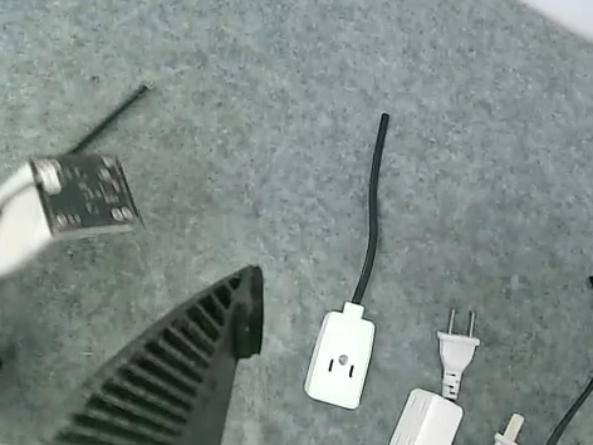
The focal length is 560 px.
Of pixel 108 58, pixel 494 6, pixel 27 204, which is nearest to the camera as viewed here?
pixel 27 204

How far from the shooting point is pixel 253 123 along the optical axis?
37.0 centimetres

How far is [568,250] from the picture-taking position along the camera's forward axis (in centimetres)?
38.8

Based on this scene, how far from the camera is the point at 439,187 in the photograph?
1.257 feet

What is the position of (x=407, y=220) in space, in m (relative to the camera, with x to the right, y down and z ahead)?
(0.074, -0.001, 0.374)

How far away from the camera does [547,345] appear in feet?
1.22

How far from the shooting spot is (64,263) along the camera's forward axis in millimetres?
332

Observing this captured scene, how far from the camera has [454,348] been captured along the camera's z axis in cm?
34.8

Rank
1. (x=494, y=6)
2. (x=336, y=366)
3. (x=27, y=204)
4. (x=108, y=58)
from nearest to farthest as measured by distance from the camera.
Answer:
(x=27, y=204) < (x=336, y=366) < (x=108, y=58) < (x=494, y=6)

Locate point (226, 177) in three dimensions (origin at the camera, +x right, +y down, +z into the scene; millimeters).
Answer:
(-44, -28, 359)

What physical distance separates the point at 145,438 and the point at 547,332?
13.60 inches

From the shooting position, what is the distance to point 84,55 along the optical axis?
36.0 cm

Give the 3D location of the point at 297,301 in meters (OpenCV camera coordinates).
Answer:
(0.000, 0.048, 0.350)

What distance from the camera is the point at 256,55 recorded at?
1.251 ft

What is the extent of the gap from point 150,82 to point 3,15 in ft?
0.32

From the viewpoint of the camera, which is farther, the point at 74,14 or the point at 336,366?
the point at 74,14

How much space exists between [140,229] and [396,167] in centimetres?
17.1

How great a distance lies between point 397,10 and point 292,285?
21.7 cm

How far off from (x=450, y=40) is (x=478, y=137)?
0.252ft

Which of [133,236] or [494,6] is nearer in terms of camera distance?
[133,236]

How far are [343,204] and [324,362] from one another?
4.01 inches

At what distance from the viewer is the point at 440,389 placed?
0.35m

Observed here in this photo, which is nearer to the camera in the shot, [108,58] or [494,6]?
[108,58]
